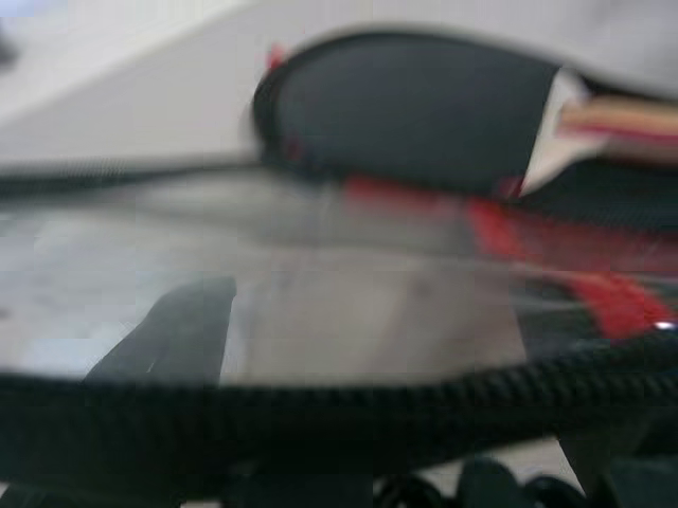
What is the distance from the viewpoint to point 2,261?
0.24 m

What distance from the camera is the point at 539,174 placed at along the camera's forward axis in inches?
8.04

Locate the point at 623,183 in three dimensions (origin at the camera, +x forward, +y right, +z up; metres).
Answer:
(0.210, 0.147, 0.036)

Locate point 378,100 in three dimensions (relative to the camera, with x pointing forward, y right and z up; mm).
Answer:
(266, 27, 100)

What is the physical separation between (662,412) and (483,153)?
0.18 meters

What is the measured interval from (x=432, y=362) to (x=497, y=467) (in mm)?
130

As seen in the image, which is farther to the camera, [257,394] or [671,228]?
[671,228]

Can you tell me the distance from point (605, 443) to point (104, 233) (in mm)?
262

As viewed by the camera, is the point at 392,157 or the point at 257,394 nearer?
the point at 257,394

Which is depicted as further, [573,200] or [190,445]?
[573,200]

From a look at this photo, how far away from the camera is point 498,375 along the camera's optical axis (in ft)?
0.25

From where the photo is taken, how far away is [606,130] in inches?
7.89

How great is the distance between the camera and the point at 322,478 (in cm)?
5.4

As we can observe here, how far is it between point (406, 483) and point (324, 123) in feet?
0.73

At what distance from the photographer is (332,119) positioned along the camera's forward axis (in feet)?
0.84

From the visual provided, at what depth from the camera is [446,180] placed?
22.2 cm

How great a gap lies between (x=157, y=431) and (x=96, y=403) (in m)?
0.01

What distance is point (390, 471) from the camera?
0.07 metres

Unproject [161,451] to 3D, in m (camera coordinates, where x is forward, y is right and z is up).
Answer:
(0.062, -0.026, -0.030)

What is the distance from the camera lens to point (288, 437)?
5.9 centimetres
